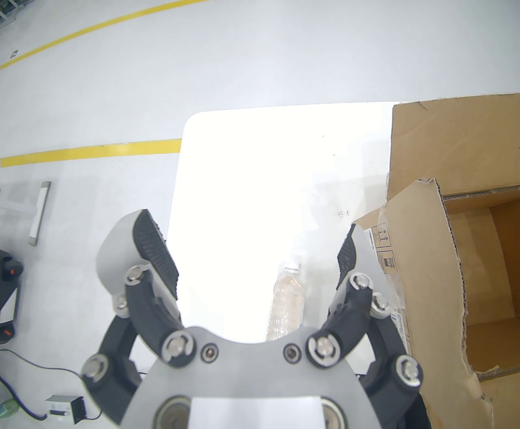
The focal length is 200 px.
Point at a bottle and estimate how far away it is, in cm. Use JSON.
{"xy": [286, 316], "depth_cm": 39.5}
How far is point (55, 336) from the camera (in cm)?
112.2
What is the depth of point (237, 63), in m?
1.303
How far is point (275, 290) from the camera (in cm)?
40.0
